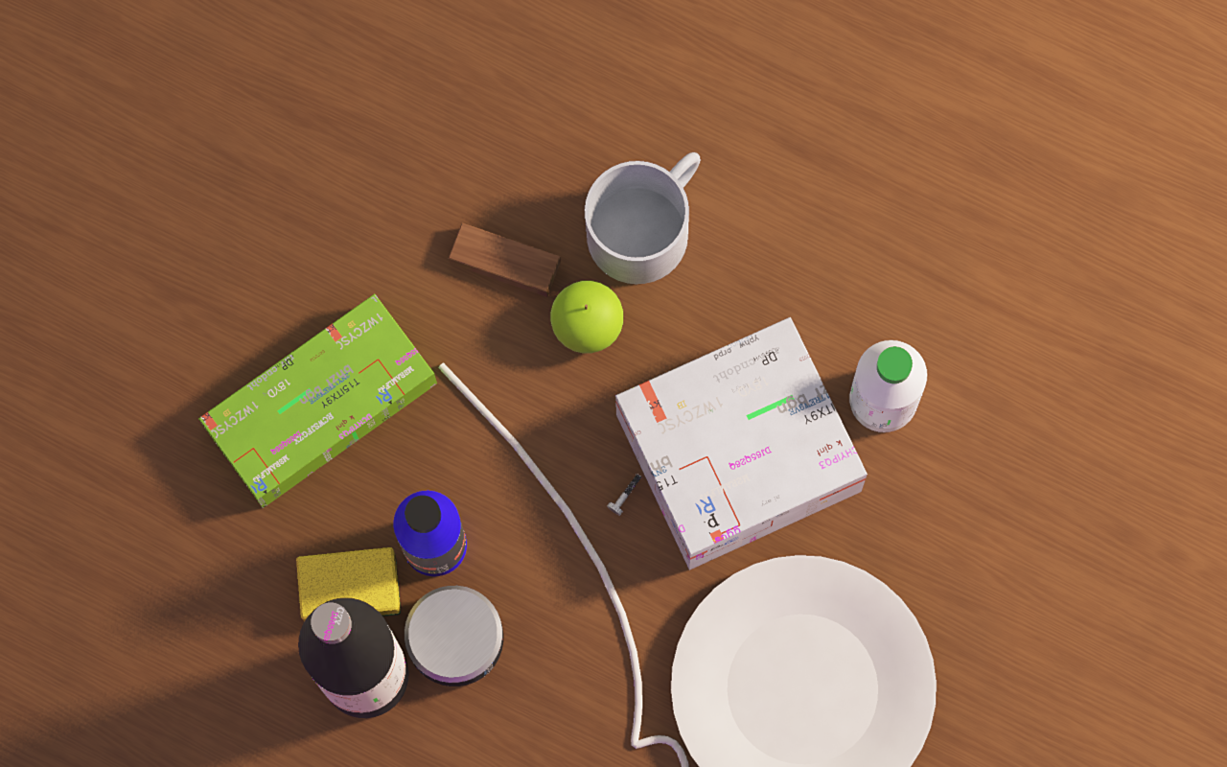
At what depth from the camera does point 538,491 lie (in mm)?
2719

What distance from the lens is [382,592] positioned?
8.755 feet

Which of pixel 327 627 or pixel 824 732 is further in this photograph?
pixel 824 732

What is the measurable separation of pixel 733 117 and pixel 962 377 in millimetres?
317

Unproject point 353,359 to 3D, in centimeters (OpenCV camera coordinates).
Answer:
(-23.0, -2.2, 270.7)

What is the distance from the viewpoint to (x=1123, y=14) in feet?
9.238

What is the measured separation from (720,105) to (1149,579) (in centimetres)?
57.7

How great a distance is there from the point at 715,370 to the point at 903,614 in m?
0.268

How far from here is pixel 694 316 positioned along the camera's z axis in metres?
2.755

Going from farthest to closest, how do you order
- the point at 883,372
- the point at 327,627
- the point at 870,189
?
the point at 870,189 > the point at 883,372 > the point at 327,627

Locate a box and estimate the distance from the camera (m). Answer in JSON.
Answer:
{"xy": [740, 443], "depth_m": 2.647}

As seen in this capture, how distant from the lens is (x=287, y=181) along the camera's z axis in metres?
2.789

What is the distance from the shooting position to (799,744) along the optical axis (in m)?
2.661

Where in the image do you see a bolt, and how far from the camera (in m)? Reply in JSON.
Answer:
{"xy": [623, 496], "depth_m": 2.707}

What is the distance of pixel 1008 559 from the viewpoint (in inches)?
106.30

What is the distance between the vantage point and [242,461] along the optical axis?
8.817 feet

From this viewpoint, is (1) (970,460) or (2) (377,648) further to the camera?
(1) (970,460)

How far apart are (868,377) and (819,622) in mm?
225

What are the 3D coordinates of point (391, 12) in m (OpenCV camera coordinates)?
(-0.205, -0.342, 2.825)
